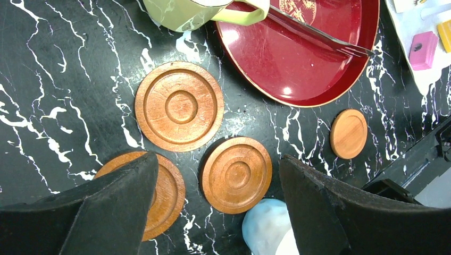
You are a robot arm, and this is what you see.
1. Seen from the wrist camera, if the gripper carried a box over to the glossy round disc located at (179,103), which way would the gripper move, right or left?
left
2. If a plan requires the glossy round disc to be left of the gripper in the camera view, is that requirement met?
yes
